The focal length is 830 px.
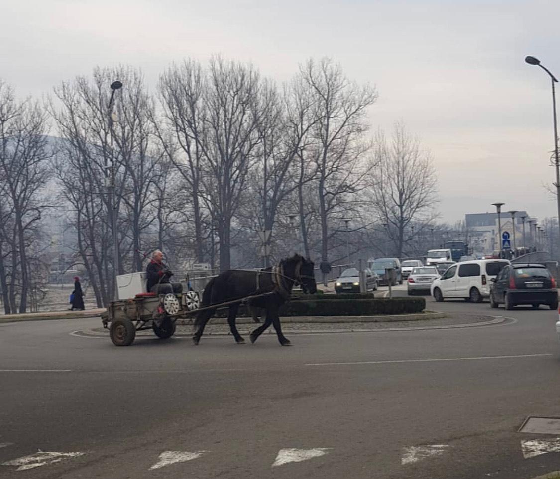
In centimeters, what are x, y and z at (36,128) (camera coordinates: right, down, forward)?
(-1695, -770, 5747)

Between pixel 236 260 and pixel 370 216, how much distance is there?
11.6 meters

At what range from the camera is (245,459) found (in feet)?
25.1

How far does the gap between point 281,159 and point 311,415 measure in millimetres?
52401

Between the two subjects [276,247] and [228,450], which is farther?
[276,247]

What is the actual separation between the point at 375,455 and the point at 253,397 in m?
3.60

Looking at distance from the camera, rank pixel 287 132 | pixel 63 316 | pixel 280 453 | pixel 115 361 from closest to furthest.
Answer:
pixel 280 453 → pixel 115 361 → pixel 63 316 → pixel 287 132

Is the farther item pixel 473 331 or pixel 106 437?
pixel 473 331

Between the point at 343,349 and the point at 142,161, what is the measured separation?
4429cm

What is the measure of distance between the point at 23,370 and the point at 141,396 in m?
4.46

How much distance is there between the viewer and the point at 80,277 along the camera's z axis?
61.9m

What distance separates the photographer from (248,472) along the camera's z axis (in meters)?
7.14

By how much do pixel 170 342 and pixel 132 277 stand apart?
192cm

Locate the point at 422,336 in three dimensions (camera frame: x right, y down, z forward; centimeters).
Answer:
(330, 225, 1912)

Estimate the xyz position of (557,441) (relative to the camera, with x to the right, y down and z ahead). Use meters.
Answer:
(2.66, 1.93, 7.91)

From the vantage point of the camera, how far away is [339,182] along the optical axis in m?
63.7

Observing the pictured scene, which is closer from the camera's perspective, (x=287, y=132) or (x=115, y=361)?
(x=115, y=361)

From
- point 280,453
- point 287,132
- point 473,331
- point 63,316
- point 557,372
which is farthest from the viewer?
point 287,132

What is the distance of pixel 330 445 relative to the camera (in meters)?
8.07

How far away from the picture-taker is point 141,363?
15.1 m

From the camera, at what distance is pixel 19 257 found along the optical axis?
58.5 metres

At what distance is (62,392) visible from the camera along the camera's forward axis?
12008 millimetres

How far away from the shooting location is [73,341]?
67.2ft
